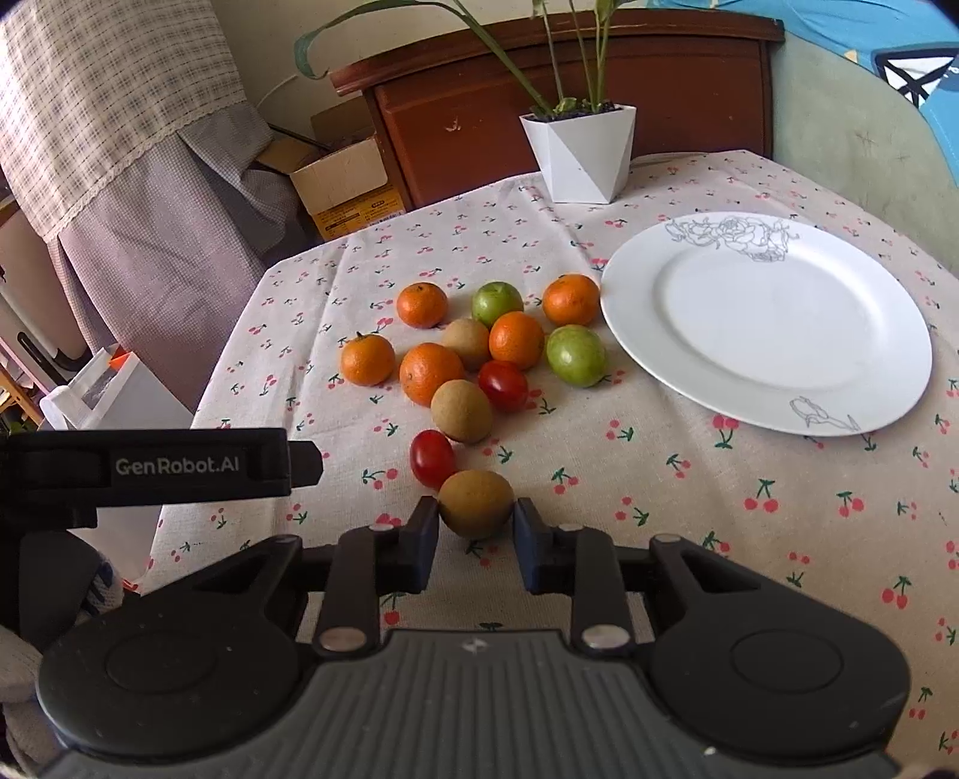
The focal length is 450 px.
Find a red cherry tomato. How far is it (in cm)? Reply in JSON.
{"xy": [432, 457], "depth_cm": 18.4}
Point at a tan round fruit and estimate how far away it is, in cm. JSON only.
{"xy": [477, 502], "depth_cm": 13.4}
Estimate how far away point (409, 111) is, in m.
0.358
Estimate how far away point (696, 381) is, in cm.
17.6
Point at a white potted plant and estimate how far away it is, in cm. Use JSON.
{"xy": [585, 153], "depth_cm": 31.8}
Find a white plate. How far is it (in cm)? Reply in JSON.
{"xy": [768, 318], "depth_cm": 20.0}
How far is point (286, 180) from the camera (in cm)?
51.2
